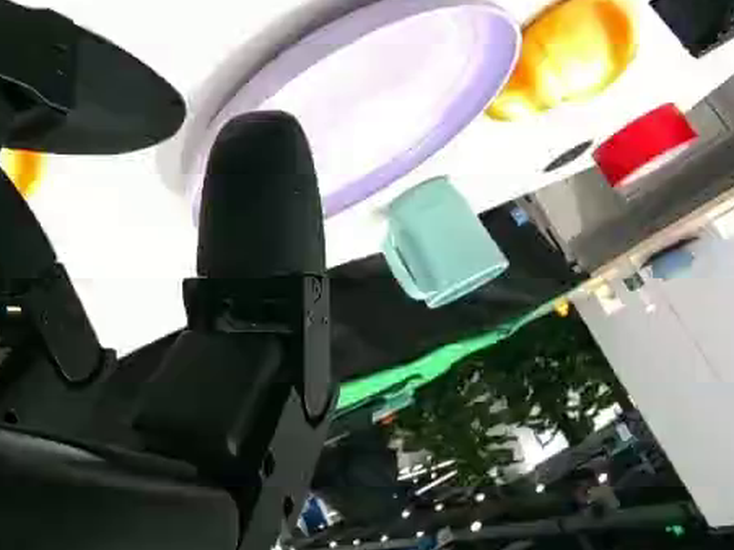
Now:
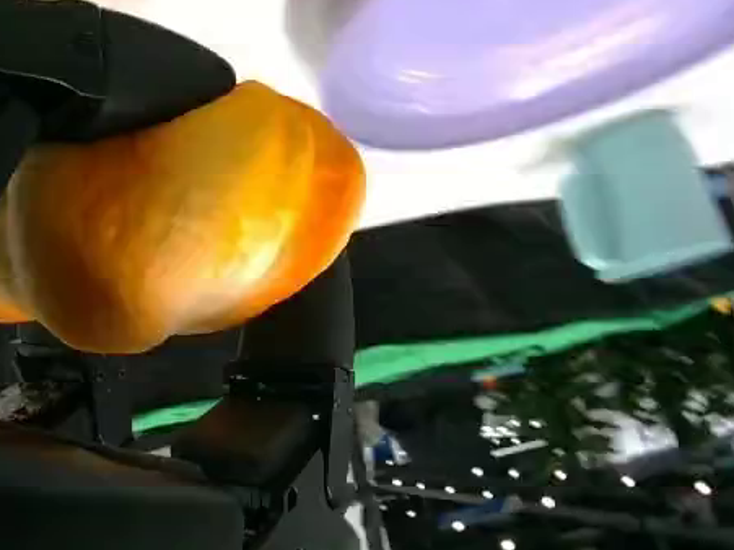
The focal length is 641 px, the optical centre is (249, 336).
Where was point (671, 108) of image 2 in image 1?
[443, 174]
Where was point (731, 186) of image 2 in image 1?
[530, 213]
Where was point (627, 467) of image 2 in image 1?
[534, 475]
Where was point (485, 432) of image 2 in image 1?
[404, 473]
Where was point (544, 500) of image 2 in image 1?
[470, 525]
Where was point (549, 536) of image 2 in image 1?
out of view
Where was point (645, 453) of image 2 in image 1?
[545, 457]
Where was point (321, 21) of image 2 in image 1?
[177, 168]
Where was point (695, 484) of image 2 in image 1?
[597, 476]
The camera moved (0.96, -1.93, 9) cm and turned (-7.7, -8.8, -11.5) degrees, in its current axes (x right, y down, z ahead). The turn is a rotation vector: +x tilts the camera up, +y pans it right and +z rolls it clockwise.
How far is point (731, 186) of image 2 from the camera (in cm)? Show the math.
In image 1: (530, 213)
Lens distortion: too large to triangulate
Estimated depth ≈ 102.8 cm
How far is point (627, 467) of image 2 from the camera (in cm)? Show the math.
In image 1: (534, 475)
Lens distortion: small
Corrected for the turn = (534, 475) rotated by (7.7, 8.8, 11.5) degrees = (623, 461)
Parallax in y = 461 − 467 = -6 px, too small to triangulate
Estimated depth ≈ 454.6 cm
